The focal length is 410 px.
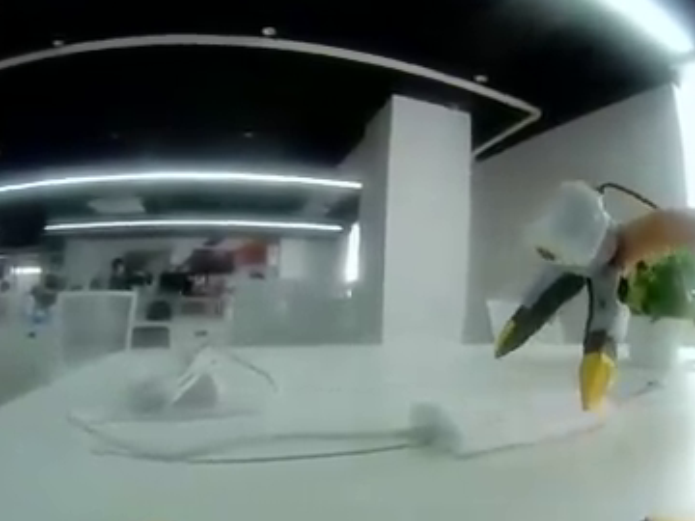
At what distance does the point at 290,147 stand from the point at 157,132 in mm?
1312

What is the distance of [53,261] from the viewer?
344.9cm

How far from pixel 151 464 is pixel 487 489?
0.233 meters

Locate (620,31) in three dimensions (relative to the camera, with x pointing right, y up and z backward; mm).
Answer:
(1326, 1275, -1524)

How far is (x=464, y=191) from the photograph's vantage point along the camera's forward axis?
10.182 feet

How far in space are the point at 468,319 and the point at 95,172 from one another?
12.270ft

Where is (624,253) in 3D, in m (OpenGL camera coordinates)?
(0.269, 0.017, -0.336)

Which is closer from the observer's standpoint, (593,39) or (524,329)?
(524,329)

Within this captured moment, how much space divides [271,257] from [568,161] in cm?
276.2

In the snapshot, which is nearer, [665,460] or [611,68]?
[665,460]

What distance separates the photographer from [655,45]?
1.409 m

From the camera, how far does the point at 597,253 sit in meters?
0.335

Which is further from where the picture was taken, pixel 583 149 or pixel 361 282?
pixel 361 282

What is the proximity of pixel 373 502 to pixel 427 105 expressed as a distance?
3314 mm

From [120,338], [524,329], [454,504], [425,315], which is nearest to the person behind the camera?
[454,504]

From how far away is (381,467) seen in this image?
0.844ft

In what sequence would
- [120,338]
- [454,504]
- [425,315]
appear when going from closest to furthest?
[454,504], [120,338], [425,315]

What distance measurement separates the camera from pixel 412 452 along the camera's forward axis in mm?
288

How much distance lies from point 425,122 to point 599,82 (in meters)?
1.515

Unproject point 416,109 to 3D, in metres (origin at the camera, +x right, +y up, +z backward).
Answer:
(0.517, 1.240, -3.122)

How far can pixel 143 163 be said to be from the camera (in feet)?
11.936

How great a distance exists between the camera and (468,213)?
3.090 metres

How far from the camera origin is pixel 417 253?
302.4 centimetres
